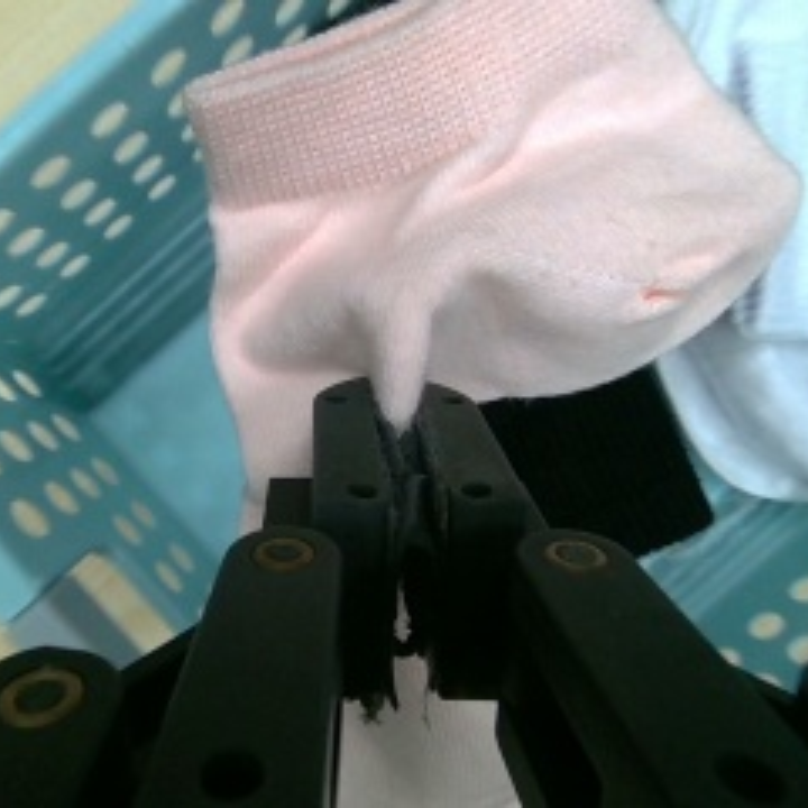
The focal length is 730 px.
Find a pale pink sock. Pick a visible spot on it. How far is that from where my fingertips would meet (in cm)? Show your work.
Where the fingertips would meet: at (388, 452), depth: about 11.4 cm
Pale pink sock: at (486, 254), depth: about 11.0 cm
Ahead = object depth - fingertip depth = 11.0 - 11.4 = -0.4 cm
Right of the fingertips: about 1.4 cm
Down from the fingertips: about -3.0 cm
Straight-line distance = sqrt(ahead^2 + right^2 + down^2) = sqrt((-0.4)^2 + 1.4^2 + (-3.0)^2) = 3.3 cm
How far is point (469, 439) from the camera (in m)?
0.095
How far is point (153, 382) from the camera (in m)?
0.210
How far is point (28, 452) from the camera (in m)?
0.163
